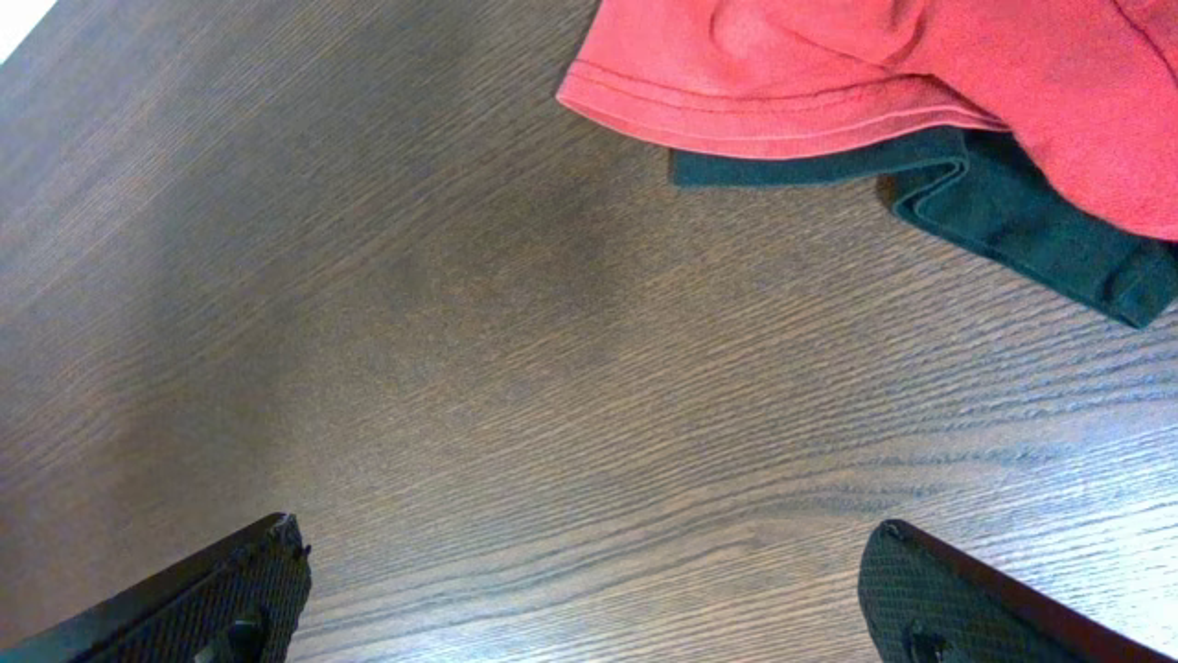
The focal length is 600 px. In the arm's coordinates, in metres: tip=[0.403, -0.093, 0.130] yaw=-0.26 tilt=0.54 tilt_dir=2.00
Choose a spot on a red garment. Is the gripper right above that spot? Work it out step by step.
Red garment: at (866, 74)
Going straight down, the gripper lands at: (717, 416)
Error right in the picture ≈ 0.049 m
Error up in the picture ≈ 0.116 m
Picture right, in the arm's axes = (cos(yaw), sin(yaw)) = (cos(-0.26), sin(-0.26)) = (0.966, -0.257)
Picture up, in the arm's axes = (-sin(yaw), cos(yaw)) = (0.257, 0.966)
Move = error right × picture right + error up × picture up = 0.049 × (0.966, -0.257) + 0.116 × (0.257, 0.966) = (0.077, 0.099) m
New position = tip + move = (0.403, -0.093) + (0.077, 0.099) = (0.480, 0.006) m
Distance to move = √(0.077² + 0.099²) = 0.125 m
Lined up (within 0.02 m)? 0.125 ≥ 0.02, so no
